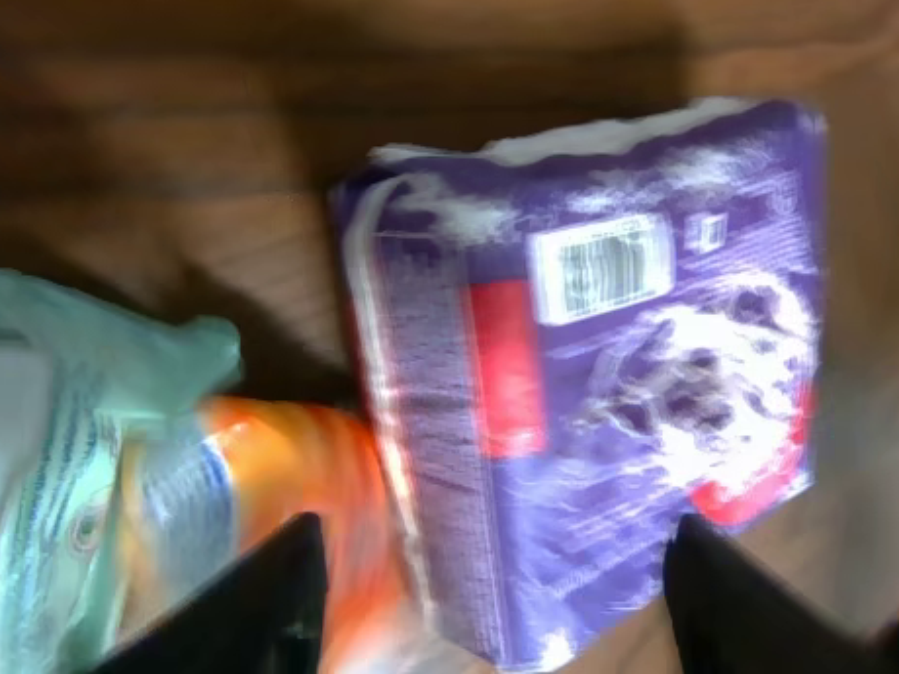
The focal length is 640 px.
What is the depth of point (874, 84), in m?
0.281
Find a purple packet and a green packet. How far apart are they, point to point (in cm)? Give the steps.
Purple packet: pixel (583, 262), depth ≈ 12.7 cm
Green packet: pixel (18, 370), depth ≈ 10.0 cm
Gap across the image ≈ 9.5 cm
Depth gap = 12.7 − 10.0 = 2.7 cm
Distance = √(gap across the image² + depth gap²) = √(9.5² + 2.7²) = 9.9 cm
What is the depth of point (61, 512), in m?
0.103
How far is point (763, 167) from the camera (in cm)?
15.8
